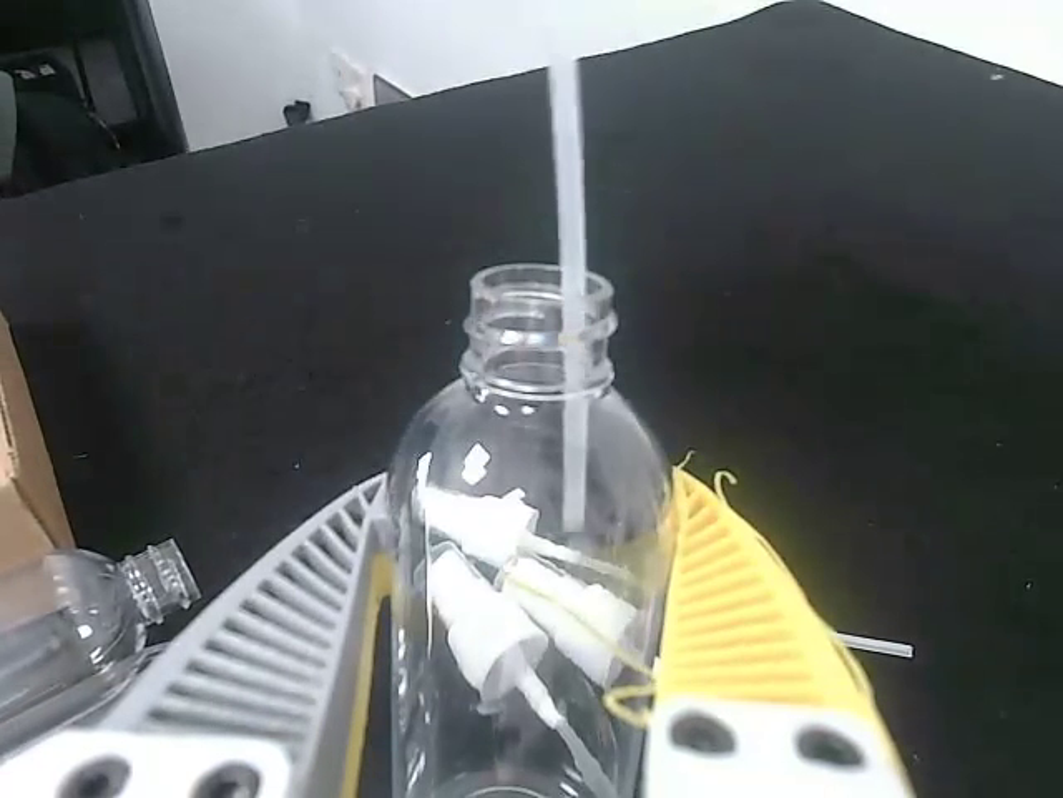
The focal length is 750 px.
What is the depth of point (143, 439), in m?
0.281
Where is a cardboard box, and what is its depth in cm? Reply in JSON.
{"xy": [35, 524], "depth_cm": 19.1}
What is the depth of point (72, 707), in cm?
18.1
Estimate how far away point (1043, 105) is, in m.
0.539
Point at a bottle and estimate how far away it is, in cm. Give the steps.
Pixel: (525, 610)
Endpoints: (397, 531), (660, 531)
Size in the image = 660 - 397 = 263 px
Physical size: about 3.8 cm
Depth = focal length * physical size / size in the image = 750 * 3.8 / 263 = 10.8 cm
